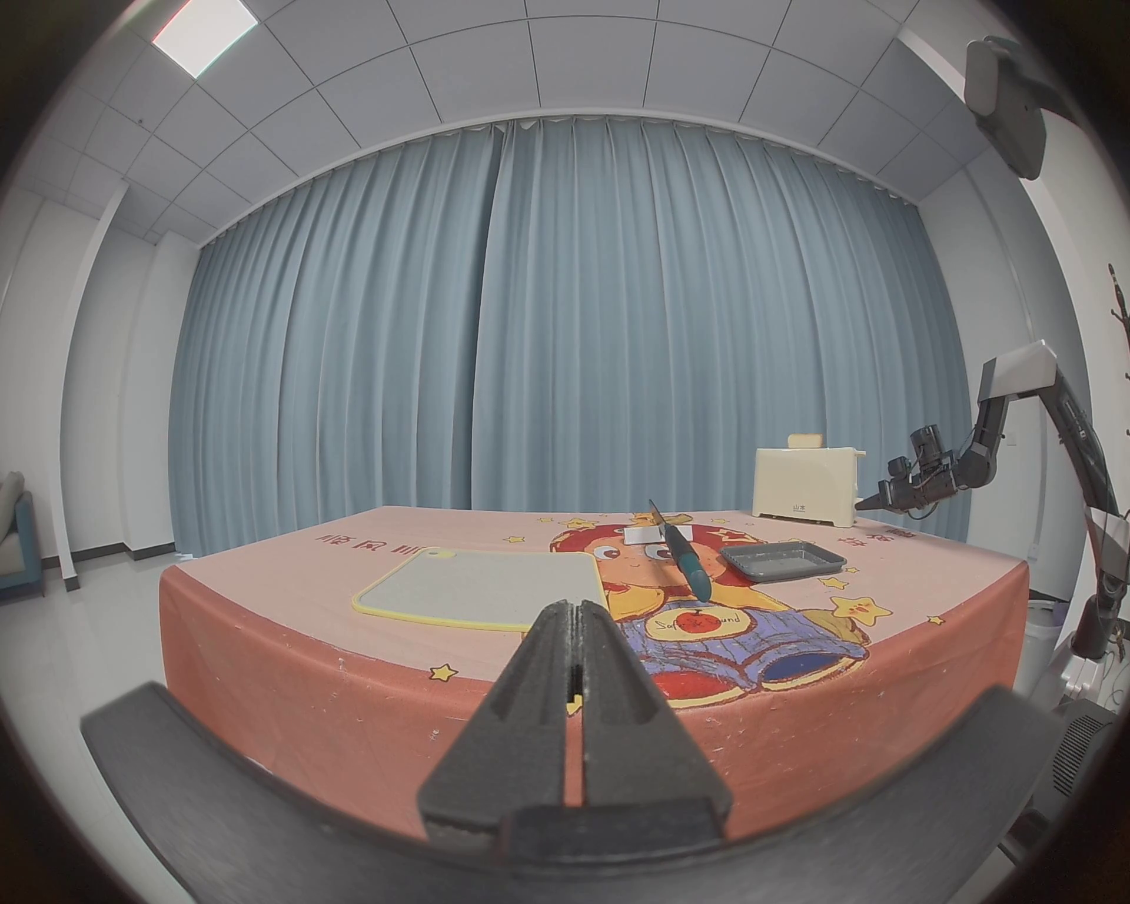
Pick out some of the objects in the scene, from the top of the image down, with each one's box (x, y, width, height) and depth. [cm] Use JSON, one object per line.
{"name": "cream toaster", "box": [752, 434, 114, 93], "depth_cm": 53.3}
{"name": "knife with green handle", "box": [649, 500, 63, 103], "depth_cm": 28.4}
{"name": "black plastic tray", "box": [721, 541, 125, 42], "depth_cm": 35.2}

